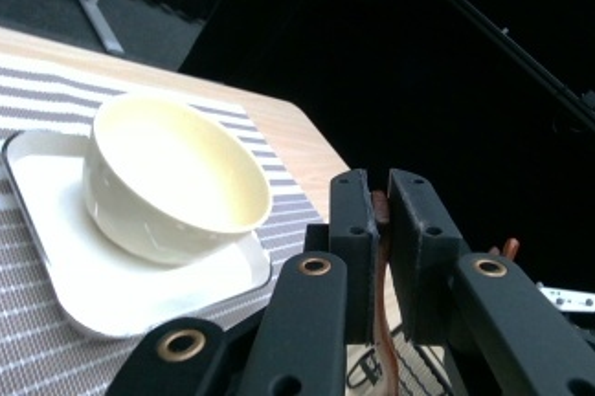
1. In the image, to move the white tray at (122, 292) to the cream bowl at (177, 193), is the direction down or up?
Up.
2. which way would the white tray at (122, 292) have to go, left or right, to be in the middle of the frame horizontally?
Right.
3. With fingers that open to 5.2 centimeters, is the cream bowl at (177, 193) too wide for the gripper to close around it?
Yes.
